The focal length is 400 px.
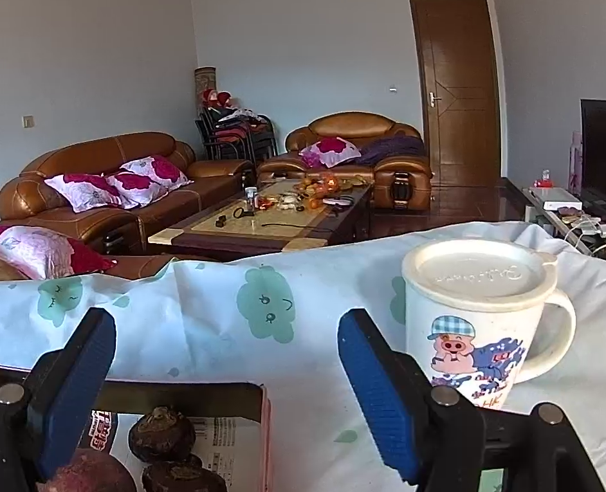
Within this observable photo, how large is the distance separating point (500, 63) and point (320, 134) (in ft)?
7.256

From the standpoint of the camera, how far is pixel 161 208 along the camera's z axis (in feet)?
8.031

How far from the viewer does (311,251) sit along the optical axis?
13.74 inches

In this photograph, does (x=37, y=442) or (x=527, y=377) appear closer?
(x=37, y=442)

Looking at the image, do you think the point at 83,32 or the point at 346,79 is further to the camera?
the point at 346,79

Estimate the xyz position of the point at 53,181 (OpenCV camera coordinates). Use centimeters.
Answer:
(-158.4, -39.7, 214.6)

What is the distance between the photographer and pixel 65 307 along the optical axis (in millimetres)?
276

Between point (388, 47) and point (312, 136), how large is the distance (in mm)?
1330

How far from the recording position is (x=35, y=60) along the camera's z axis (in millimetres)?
2227

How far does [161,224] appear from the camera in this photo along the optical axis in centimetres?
238.0

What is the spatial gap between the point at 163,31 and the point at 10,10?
1.997m

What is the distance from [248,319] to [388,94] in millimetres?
4178

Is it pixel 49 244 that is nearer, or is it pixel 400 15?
pixel 49 244

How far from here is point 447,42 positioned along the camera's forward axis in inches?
145.21

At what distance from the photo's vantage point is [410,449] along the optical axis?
0.074m

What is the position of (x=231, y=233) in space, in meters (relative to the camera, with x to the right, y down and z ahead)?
(-0.303, -0.051, 1.659)

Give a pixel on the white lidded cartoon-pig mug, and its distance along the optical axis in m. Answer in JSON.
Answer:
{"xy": [477, 320], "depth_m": 0.186}

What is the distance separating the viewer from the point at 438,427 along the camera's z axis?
3.01 inches
